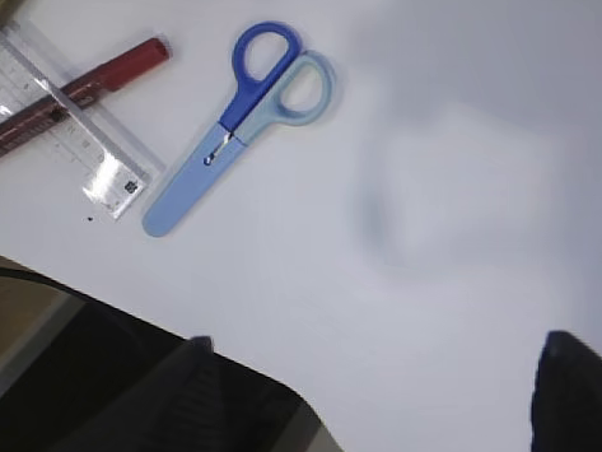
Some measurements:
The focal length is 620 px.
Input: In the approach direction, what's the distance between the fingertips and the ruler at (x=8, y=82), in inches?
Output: Approx. 8.7 in.
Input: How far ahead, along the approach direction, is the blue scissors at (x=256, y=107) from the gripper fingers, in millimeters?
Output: Approx. 195 mm.
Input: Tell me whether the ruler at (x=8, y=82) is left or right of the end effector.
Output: Left.
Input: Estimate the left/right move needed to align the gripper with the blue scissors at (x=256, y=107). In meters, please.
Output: Left by 0.052 m.
